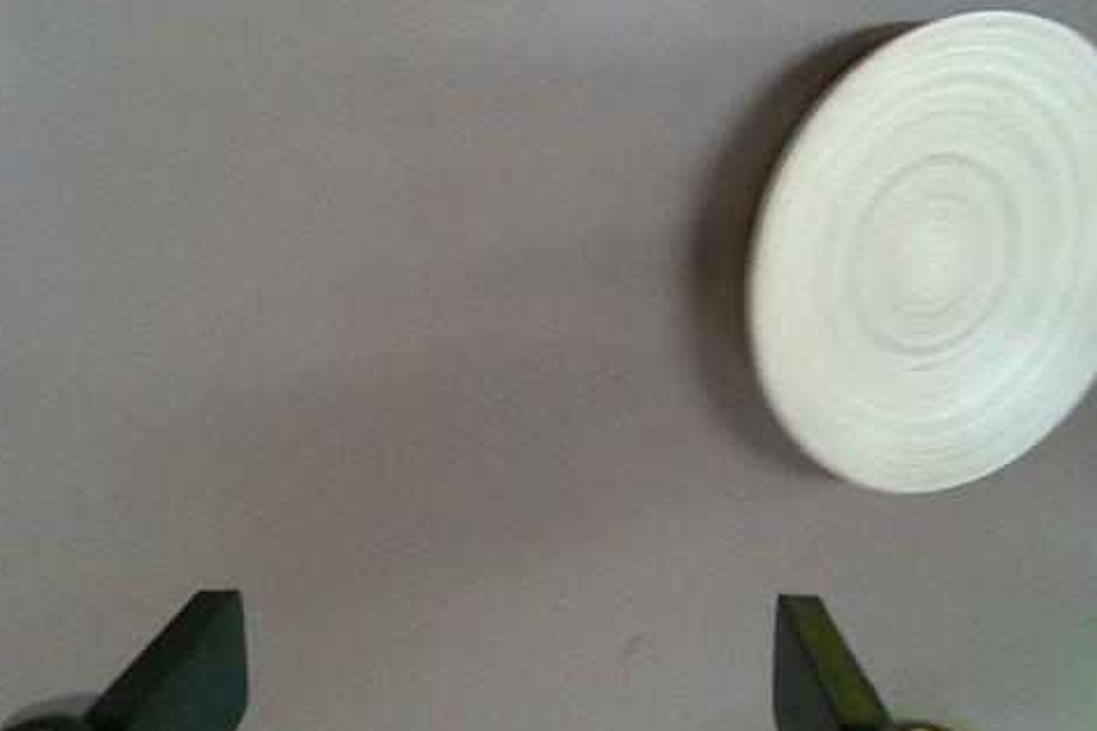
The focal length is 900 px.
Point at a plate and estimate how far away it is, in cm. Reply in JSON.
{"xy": [956, 251], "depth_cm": 57.3}
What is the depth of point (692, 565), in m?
0.586
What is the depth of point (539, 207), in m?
0.490
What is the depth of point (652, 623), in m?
0.588
